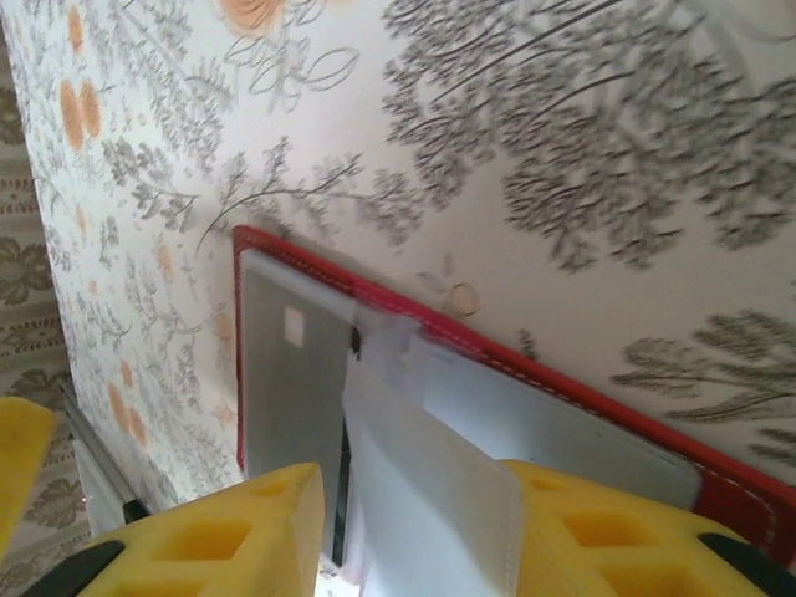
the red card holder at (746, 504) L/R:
right
